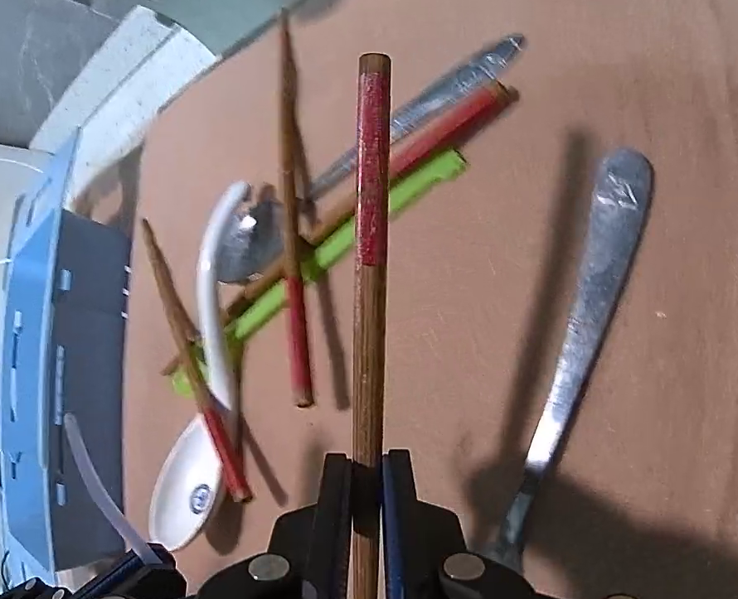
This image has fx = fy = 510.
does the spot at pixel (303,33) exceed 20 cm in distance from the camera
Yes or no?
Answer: yes
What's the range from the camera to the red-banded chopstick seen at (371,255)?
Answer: 11 cm
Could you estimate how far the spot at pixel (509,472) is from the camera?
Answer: 14 cm
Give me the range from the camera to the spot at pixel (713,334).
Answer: 11 cm
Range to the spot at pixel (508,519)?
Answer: 13 cm
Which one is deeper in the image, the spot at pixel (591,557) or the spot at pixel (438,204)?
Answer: the spot at pixel (438,204)
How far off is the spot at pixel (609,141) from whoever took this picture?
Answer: 13 cm
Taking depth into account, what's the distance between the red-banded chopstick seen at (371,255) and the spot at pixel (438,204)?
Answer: 7 cm
